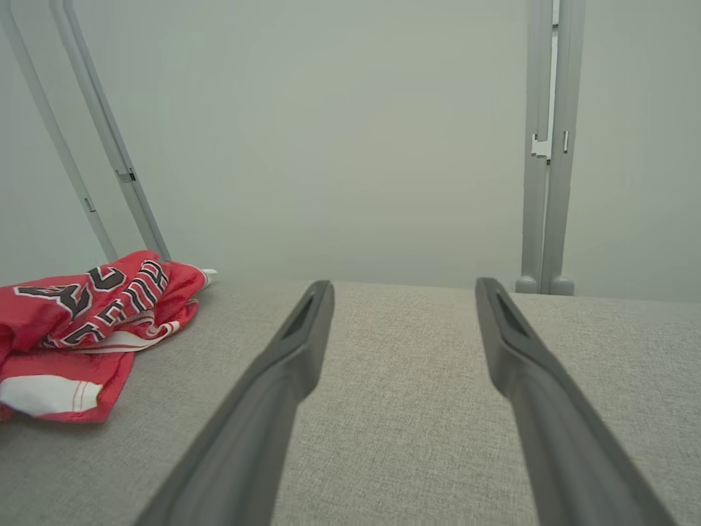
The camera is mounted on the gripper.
Of the point at (104, 78) and the point at (353, 368), the one sitting further away is the point at (104, 78).
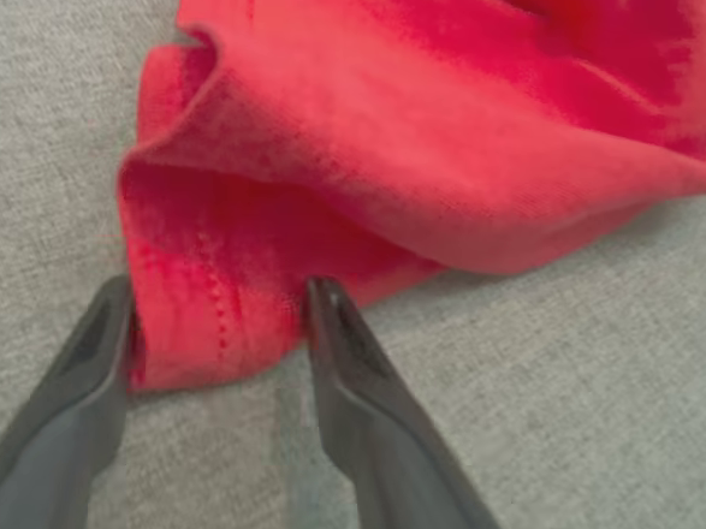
Of the point at (678, 31) and the point at (54, 235), the one sitting further away is the point at (678, 31).
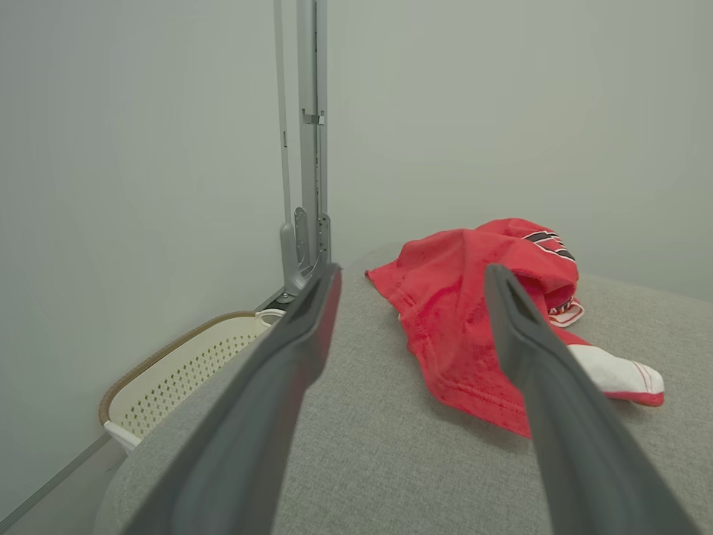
Of the point at (384, 474) and the point at (363, 201), the one sitting further away is the point at (363, 201).
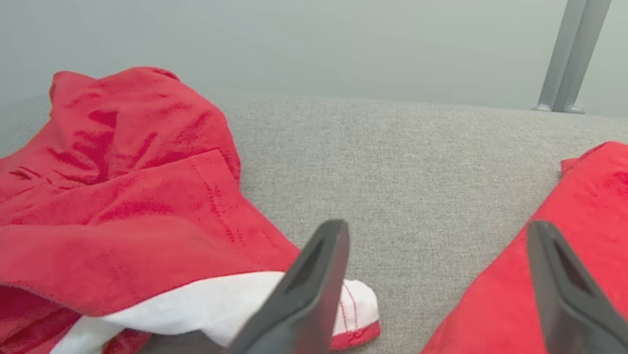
Of the point at (338, 3) and the point at (77, 121), the one sitting further away is the point at (338, 3).
